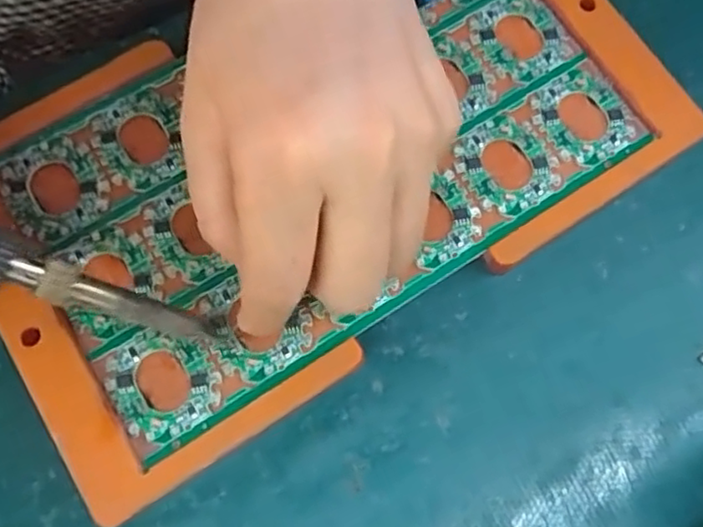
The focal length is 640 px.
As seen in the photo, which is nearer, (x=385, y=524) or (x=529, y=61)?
(x=385, y=524)

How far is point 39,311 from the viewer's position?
0.217 metres

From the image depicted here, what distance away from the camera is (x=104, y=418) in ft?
0.688

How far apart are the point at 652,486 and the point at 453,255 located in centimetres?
10.1

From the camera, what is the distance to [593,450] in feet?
0.685

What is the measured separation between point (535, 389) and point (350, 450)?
0.066 meters

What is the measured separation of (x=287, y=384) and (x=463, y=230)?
78 millimetres

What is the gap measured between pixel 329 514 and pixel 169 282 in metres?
0.093

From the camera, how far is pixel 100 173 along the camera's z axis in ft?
0.763

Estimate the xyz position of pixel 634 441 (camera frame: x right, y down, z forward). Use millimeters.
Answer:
(95, 60, 208)

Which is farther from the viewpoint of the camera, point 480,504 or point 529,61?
point 529,61

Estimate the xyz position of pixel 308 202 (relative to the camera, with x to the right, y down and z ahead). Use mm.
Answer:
(-10, -15, 157)

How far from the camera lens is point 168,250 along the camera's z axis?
0.224 metres

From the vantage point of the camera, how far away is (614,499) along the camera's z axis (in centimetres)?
20.5

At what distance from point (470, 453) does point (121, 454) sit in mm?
110

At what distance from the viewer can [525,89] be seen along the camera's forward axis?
22.9cm

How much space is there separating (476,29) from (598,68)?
0.155ft

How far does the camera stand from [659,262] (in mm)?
223

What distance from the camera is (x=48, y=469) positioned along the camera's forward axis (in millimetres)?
222

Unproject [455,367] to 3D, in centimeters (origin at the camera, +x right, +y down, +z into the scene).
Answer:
(3.7, 3.6, 21.9)
